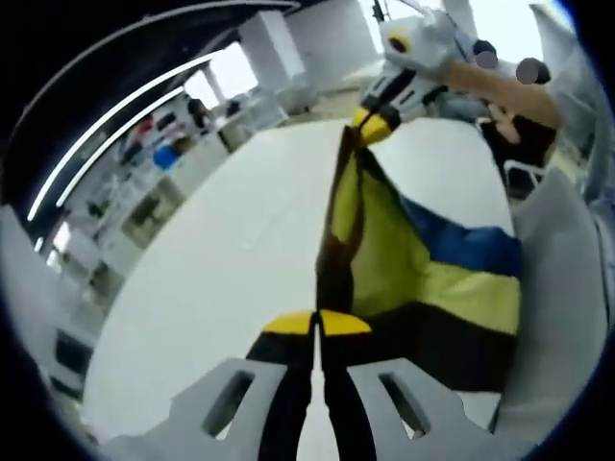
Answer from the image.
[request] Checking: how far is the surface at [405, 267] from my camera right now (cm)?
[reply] 27.7 cm.
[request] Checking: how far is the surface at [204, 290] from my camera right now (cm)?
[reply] 43.0 cm.
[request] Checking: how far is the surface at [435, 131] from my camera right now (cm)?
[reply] 58.1 cm.
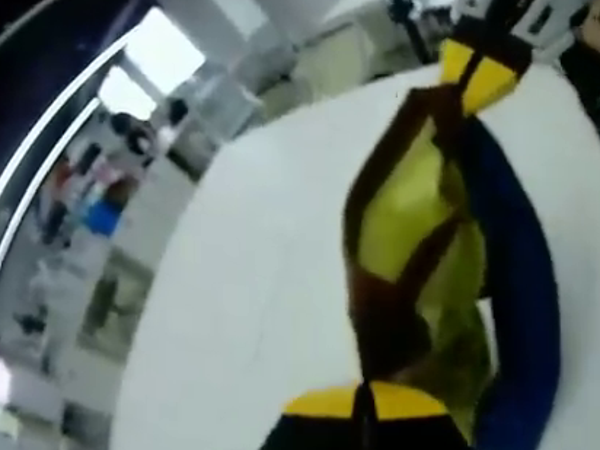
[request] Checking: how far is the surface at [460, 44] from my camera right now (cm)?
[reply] 14.7 cm.
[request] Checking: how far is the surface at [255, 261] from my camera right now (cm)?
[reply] 65.0 cm.
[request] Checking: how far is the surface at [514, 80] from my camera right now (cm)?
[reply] 13.0 cm.
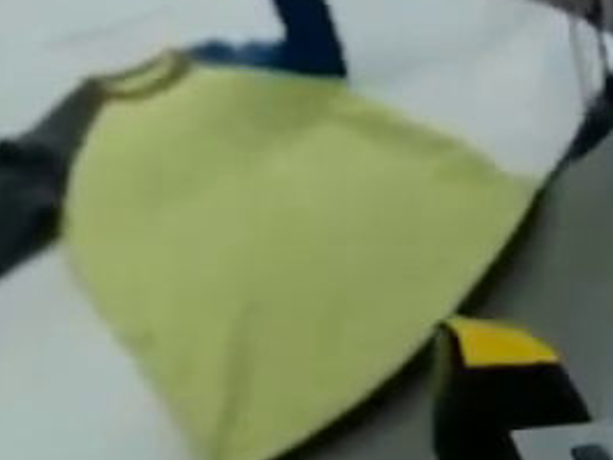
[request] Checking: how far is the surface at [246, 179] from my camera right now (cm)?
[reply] 43.1 cm.
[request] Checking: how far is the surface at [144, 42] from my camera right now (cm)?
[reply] 59.2 cm.
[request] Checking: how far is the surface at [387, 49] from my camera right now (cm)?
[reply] 62.2 cm.
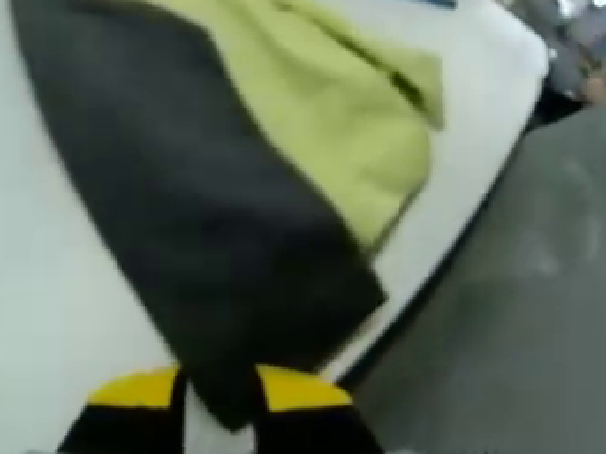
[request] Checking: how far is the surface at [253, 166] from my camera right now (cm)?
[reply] 17.4 cm.
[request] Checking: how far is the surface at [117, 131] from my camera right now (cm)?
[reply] 16.4 cm.
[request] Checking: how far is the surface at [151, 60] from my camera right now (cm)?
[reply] 19.4 cm.
